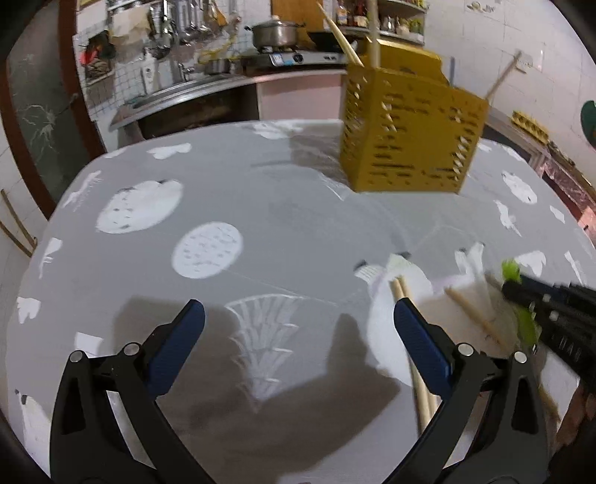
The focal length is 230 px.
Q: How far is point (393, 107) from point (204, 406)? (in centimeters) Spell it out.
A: Twenty-seven centimetres
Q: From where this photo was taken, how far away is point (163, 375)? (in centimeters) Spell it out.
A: Six centimetres
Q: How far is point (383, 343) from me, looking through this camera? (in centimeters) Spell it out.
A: Thirteen centimetres
